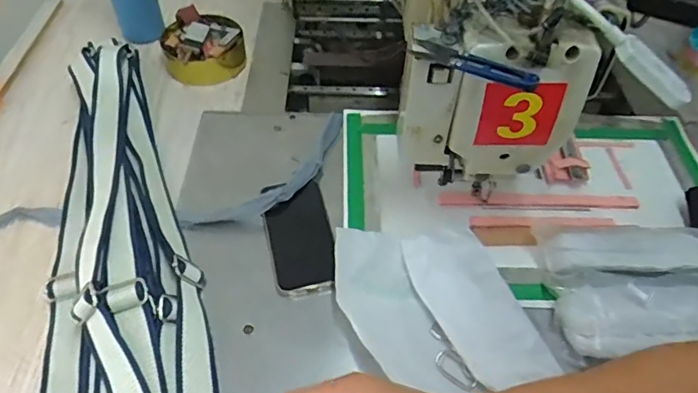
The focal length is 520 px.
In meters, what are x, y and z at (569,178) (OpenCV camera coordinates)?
(0.278, -0.023, 0.662)

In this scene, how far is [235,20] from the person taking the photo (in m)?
0.818

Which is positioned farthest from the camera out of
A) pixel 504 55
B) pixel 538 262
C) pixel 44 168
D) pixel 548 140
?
pixel 44 168

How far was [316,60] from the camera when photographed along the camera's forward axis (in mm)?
840

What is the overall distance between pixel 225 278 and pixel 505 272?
0.305m

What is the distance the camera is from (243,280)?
565 mm

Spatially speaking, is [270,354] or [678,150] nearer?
[270,354]

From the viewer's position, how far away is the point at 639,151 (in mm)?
708

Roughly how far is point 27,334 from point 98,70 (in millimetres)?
350

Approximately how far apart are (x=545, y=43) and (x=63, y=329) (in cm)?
52.1

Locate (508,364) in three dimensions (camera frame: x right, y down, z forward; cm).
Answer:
(14.6, 15.4, 48.3)

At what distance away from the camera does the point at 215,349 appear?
512 millimetres

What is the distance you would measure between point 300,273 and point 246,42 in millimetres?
419

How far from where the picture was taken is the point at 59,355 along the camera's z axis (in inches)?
20.16

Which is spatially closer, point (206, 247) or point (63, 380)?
point (63, 380)

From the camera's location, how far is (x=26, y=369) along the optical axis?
506 mm

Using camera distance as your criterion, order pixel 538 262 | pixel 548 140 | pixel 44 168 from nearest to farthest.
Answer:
pixel 548 140
pixel 538 262
pixel 44 168

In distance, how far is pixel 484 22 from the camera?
442 millimetres

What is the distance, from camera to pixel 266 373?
502 mm

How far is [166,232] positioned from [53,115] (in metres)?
0.282

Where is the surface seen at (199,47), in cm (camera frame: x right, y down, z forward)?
(-21.6, -21.4, 75.5)

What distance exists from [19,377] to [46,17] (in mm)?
633

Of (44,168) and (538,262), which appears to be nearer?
(538,262)
